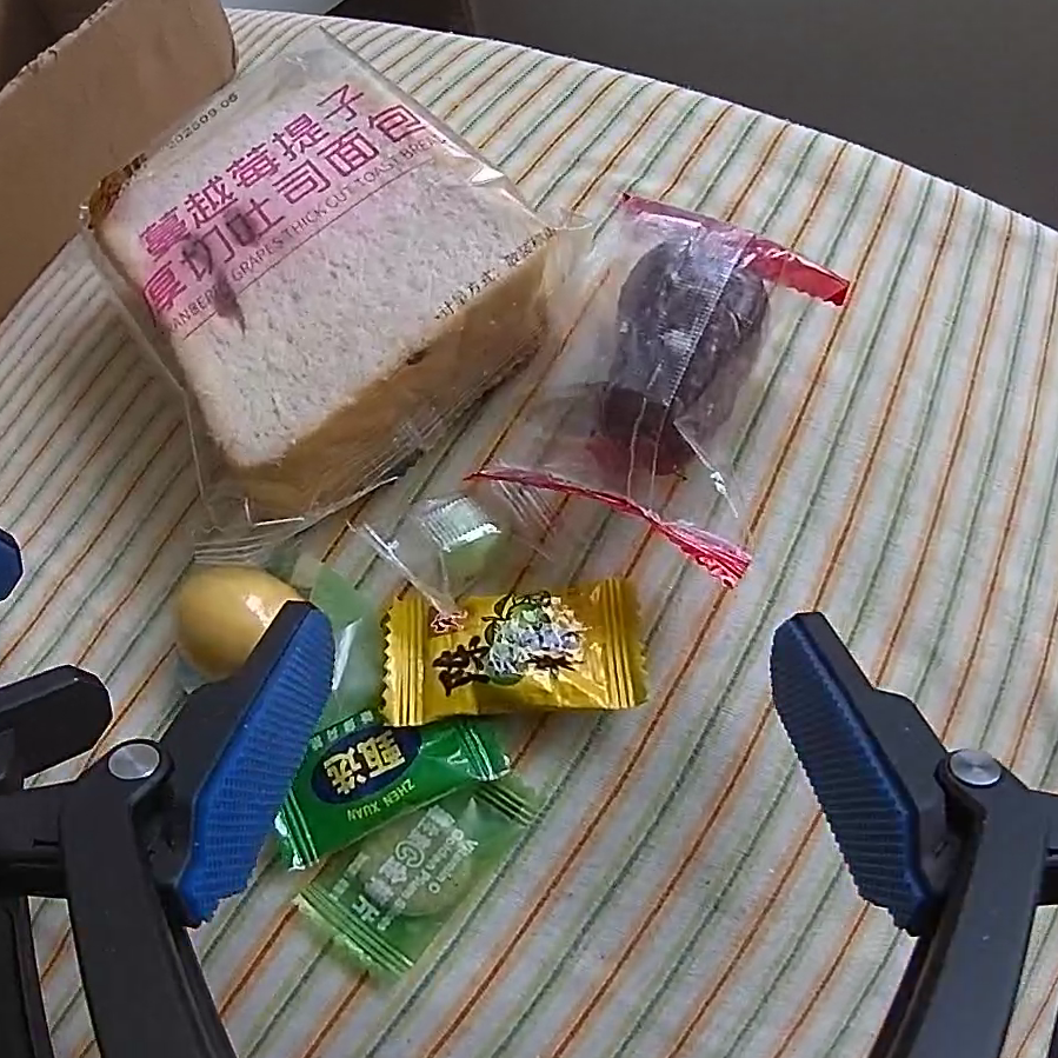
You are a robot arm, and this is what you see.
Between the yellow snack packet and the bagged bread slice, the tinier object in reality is the yellow snack packet.
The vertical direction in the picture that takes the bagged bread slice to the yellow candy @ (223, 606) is down.
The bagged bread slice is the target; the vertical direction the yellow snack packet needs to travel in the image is up.
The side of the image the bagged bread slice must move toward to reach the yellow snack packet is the right.
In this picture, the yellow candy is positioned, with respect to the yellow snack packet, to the left.
